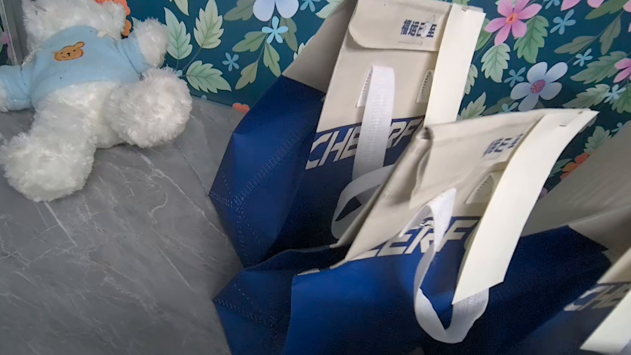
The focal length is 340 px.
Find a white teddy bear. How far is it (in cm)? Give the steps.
Position in the image: (97, 87)
Endpoints: (12, 109), (164, 52)
Apparent size = √((164 - 12)² + (109 - 52)²) = 162 px
Actual size ≈ 19.2 cm
Distance = focal length × actual size / apparent size = 340 × 19.2 / 162 = 40.3 cm
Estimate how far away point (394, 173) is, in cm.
17.4
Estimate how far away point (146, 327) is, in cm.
31.4
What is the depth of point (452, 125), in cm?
16.5
